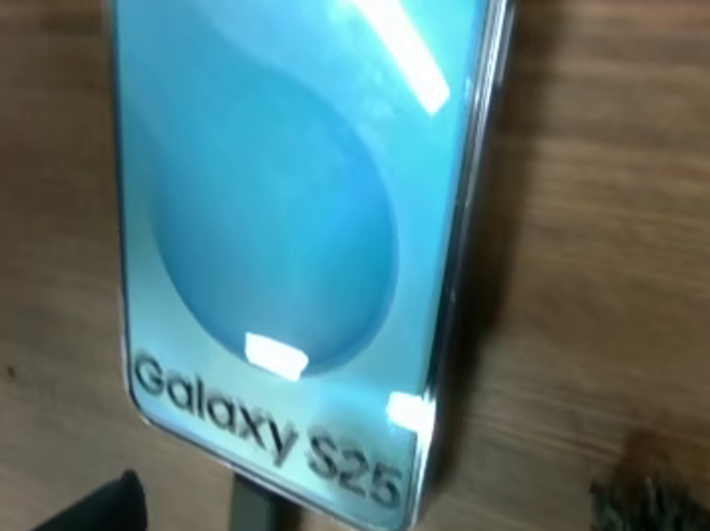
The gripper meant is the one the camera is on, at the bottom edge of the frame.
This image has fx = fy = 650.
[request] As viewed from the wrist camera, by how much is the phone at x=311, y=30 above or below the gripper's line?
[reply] Up 6.5 centimetres
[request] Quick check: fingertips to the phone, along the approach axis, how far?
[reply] Around 2.5 centimetres
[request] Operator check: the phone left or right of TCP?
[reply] Left
